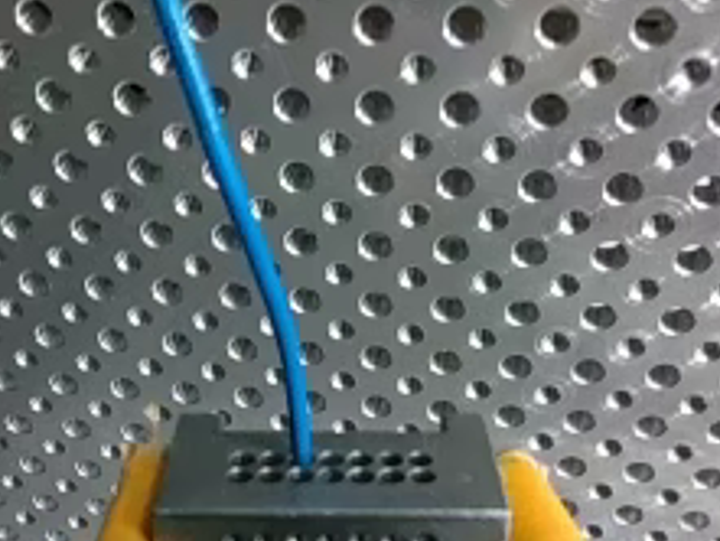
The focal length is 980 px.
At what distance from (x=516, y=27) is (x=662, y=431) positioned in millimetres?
135

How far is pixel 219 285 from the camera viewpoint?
0.276 meters

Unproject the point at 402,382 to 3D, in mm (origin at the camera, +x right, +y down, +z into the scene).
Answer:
(13, 34, 294)

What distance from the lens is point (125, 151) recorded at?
9.97 inches

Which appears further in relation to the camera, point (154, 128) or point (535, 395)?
point (535, 395)

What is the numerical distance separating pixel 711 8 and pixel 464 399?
0.419 feet

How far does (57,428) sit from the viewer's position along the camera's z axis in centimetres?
32.1

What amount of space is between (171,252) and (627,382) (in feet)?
0.440

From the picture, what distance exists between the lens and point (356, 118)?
0.790ft

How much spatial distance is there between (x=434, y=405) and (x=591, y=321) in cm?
5.6

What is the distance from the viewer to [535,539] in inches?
4.40

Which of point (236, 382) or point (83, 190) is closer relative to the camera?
point (83, 190)

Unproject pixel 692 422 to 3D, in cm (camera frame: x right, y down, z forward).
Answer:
(9.6, 4.4, 28.7)

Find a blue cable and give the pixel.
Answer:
(232, 197)

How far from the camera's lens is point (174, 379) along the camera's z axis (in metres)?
0.301

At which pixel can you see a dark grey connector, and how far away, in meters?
[333, 477], 0.116 meters

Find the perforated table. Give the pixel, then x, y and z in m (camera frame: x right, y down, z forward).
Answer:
(679, 249), at (0.081, -0.005, 0.253)

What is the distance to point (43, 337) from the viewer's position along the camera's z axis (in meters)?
0.299

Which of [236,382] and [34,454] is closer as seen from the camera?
[236,382]

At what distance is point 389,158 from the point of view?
0.809 ft
